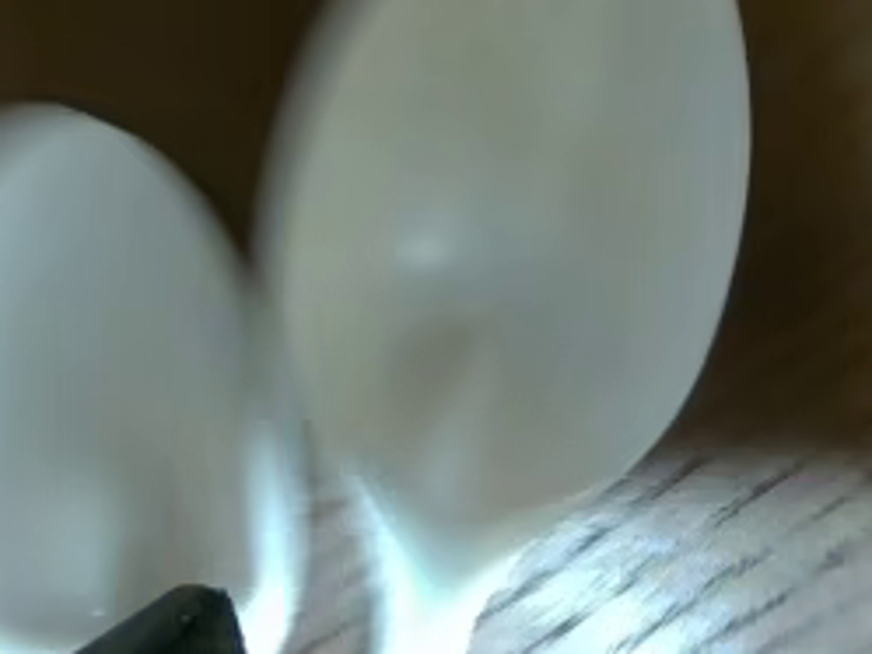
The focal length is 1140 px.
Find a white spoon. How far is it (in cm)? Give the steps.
Location: (516, 131)
Edge pixels: (288, 347), (705, 347)
Size in pixels = 705 - 288 = 417 px
True size: about 4.2 cm
Depth = focal length * true size / size in pixels = 1140 * 4.2 / 417 = 11.5 cm
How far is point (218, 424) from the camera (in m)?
0.116
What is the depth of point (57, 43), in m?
0.107
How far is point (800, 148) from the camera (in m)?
0.110
